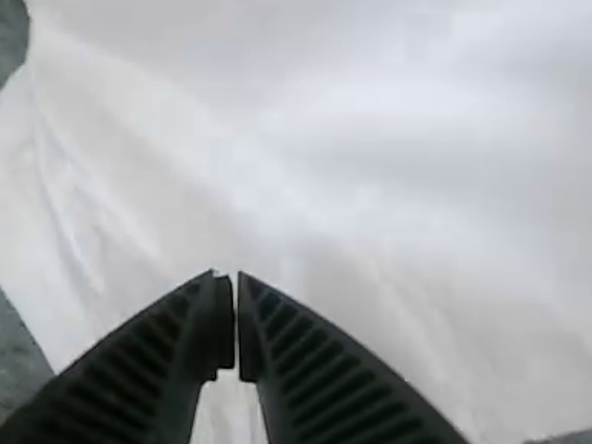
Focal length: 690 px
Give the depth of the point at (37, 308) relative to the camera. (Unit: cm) roughly 16.2 centimeters
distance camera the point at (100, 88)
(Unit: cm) roughly 14.1 centimeters
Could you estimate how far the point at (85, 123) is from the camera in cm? roughly 14.4 centimeters
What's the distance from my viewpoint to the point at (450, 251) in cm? roughly 16.5 centimeters
